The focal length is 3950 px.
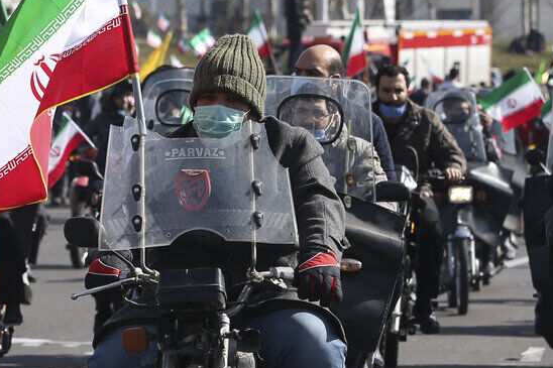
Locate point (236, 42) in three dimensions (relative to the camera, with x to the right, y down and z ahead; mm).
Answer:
(-126, -446, 12481)

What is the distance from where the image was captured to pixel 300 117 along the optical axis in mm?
18621

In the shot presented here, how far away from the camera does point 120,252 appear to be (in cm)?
1160

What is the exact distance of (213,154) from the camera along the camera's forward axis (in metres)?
11.8

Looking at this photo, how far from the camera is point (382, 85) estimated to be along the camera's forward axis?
25.4 metres

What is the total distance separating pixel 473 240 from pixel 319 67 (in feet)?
45.3

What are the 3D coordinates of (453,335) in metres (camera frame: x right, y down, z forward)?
(1.30, 1.11, 29.05)

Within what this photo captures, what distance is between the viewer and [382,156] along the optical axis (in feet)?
64.4

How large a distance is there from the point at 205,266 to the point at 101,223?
34 cm

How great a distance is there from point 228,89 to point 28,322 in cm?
1807

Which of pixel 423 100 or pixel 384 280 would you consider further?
pixel 423 100

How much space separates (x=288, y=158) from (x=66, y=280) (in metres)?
24.9

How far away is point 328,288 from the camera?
1173 centimetres

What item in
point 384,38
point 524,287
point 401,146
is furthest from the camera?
point 384,38

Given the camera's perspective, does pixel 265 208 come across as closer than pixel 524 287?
Yes

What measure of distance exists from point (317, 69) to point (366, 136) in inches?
62.8

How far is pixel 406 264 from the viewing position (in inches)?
939

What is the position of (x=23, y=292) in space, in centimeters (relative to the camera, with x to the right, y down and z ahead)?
(-145, 62, 2264)

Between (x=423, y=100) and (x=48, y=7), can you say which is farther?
(x=423, y=100)

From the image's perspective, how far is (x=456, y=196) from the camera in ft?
97.4

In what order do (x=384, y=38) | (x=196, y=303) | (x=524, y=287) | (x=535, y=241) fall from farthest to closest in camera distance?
(x=384, y=38), (x=524, y=287), (x=535, y=241), (x=196, y=303)

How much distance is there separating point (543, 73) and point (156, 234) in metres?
42.8

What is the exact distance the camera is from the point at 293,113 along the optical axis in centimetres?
1859
